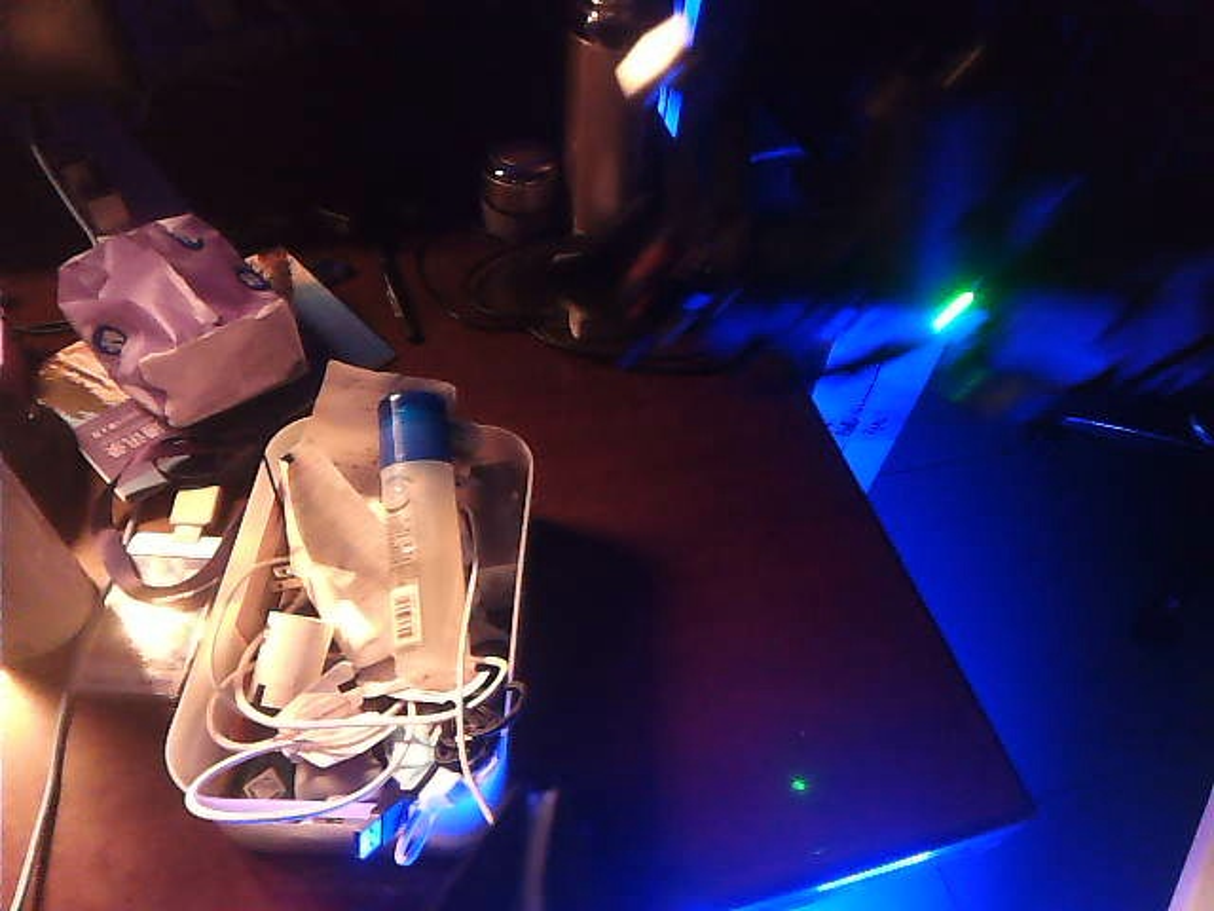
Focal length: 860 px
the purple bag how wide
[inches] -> Roughly 4.6 inches.
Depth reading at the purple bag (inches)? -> Roughly 21.0 inches.
